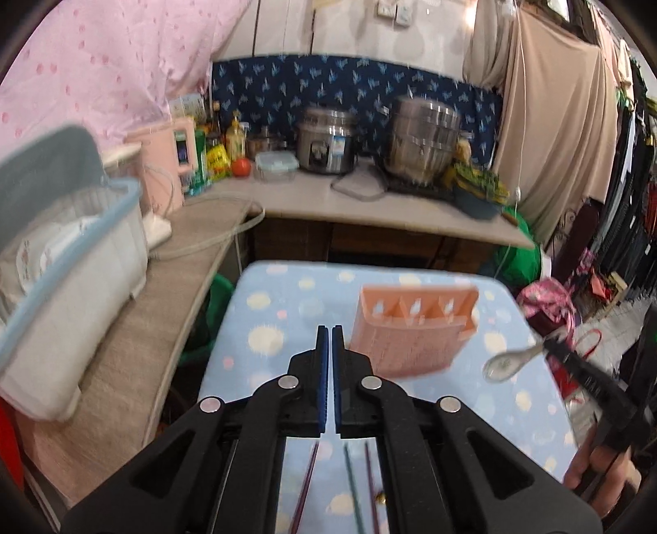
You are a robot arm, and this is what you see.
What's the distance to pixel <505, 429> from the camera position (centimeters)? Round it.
It's roughly 28 cm from the lens.
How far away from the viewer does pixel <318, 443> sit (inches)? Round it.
Somewhere near 11 in.
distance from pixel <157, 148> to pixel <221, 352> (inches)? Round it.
Around 20 in, point to point.
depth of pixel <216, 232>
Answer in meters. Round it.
The camera is 0.53 m from pixel <216, 232>.
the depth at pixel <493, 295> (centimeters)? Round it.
Somewhere near 55 cm.
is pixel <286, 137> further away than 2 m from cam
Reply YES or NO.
NO
